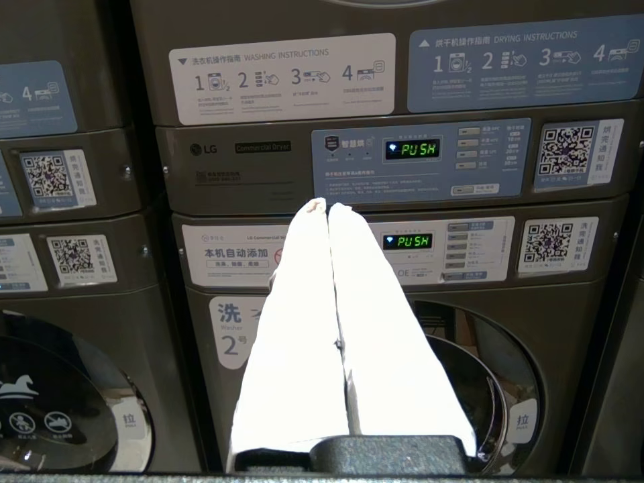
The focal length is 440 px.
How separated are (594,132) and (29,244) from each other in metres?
0.827

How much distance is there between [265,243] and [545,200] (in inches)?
15.65

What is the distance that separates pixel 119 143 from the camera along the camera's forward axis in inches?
24.59

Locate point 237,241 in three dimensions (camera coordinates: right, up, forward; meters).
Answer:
(-0.127, 0.000, 0.657)

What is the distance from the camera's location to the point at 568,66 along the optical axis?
0.557 metres

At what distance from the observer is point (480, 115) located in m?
0.576

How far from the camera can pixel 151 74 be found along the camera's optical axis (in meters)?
0.567

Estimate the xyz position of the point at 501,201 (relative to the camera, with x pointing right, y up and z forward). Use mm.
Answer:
(245, 55, 628)

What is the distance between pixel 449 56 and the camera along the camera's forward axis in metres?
0.546

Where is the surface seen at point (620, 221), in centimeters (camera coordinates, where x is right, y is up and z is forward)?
(43.3, 2.9, 67.4)

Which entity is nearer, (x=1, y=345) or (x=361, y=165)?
(x=361, y=165)

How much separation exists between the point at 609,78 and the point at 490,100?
14.4 centimetres

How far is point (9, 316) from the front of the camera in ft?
2.393

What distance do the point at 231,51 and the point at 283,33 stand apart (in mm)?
68

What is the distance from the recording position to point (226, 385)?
78.5cm

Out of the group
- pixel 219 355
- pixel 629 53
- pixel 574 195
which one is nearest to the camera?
pixel 629 53

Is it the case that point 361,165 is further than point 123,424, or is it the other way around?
point 123,424

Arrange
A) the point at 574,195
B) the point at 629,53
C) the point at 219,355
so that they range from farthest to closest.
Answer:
the point at 219,355
the point at 574,195
the point at 629,53

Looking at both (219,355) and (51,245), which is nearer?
(51,245)

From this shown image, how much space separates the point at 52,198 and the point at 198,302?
0.273 m

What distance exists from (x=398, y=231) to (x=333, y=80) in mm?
227

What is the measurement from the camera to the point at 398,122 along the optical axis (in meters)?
0.577

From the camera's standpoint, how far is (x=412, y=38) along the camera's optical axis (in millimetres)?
537
